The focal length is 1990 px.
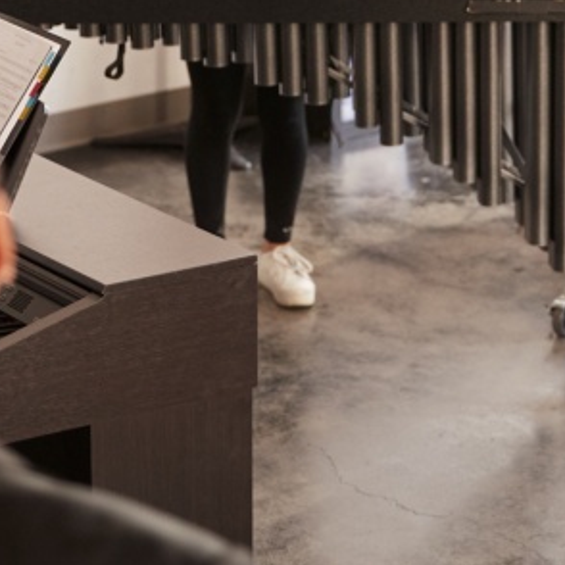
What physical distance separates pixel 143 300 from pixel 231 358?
19 centimetres

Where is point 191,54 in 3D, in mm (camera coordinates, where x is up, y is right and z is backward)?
(497, -200, -4351)

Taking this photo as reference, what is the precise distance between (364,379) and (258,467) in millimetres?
522

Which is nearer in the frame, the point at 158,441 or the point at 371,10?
the point at 158,441

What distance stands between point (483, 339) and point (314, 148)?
5.52 feet

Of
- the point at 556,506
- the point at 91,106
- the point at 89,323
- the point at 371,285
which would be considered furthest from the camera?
the point at 91,106

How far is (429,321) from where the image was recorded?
499 centimetres

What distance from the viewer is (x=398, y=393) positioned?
180 inches

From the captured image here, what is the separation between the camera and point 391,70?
426 cm

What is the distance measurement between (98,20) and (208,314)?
1.71 meters

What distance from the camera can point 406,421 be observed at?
14.5 ft

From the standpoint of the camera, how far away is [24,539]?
1064 mm

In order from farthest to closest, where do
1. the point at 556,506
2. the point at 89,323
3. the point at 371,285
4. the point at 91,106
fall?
1. the point at 91,106
2. the point at 371,285
3. the point at 556,506
4. the point at 89,323

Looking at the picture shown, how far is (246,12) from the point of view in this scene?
13.9 feet

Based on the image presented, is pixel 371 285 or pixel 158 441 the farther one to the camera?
pixel 371 285

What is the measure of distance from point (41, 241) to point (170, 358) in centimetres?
25

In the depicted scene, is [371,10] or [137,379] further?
[371,10]

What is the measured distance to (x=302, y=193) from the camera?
6.01 metres

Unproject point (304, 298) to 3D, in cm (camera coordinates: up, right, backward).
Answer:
(-4, 6, -504)

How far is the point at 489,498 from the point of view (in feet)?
13.3

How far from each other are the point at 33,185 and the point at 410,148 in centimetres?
343

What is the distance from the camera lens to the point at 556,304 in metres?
4.80

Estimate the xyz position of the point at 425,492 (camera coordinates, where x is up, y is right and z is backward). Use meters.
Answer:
(-0.43, 0.29, -4.09)
